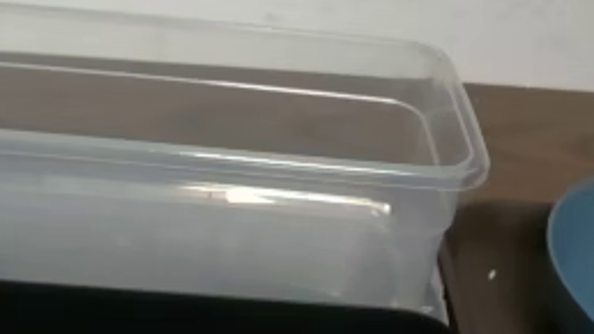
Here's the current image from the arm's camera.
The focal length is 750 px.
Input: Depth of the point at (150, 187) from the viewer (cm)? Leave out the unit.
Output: 29.4
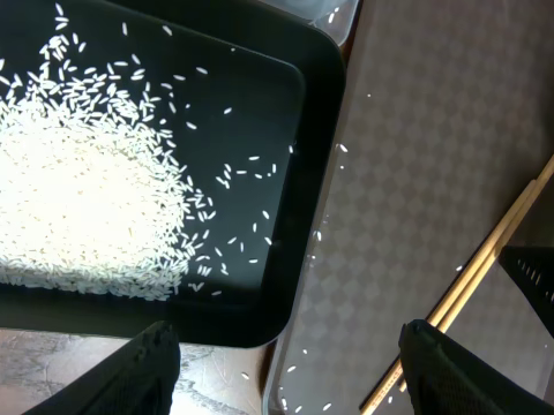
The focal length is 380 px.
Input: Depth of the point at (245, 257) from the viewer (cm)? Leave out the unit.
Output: 25.0
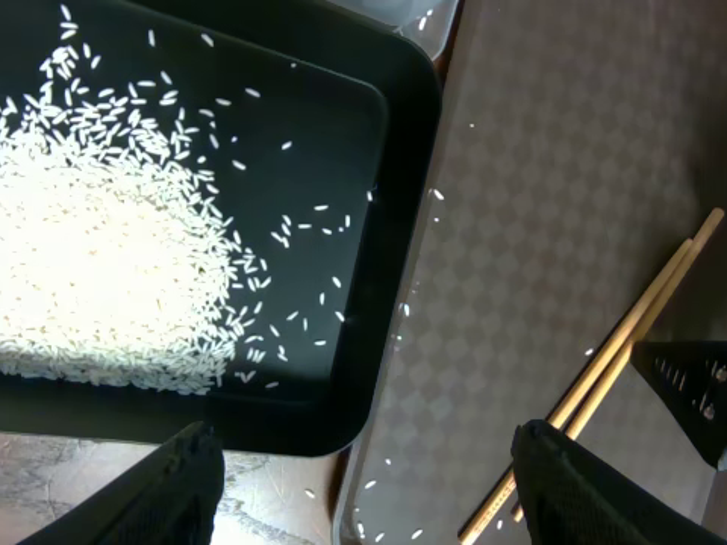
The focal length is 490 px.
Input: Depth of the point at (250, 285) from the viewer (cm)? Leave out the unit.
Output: 23.7
